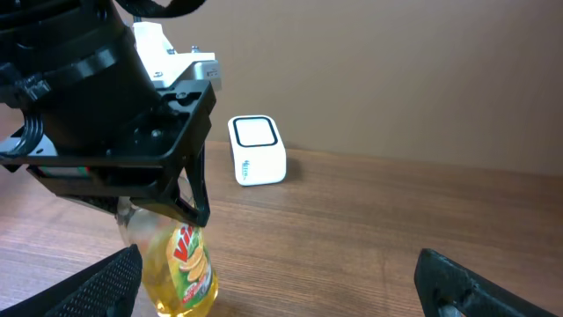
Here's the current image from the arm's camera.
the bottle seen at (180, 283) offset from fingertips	Left 72 mm; down 98 mm; forward 78 mm.
